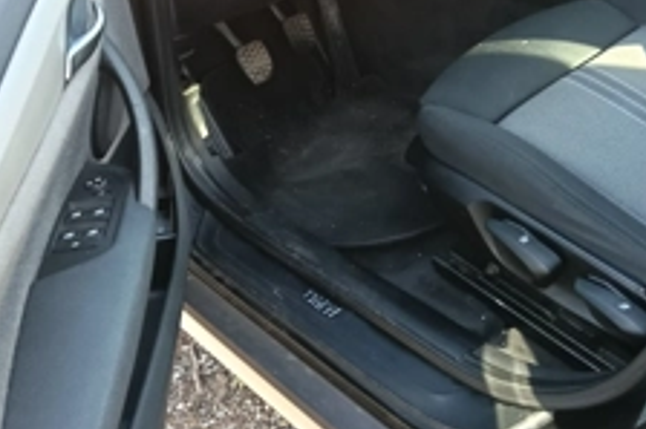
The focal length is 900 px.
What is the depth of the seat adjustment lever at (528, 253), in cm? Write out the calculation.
Edges: (487, 220), (555, 274)
Physical size ≈ 11.0 cm
Size in pixels = √((555 − 487)² + (274 − 220)²) = 87 px
Depth = focal length × physical size ÷ size in pixels = 900 × 11.0 ÷ 87 = 113.8 cm
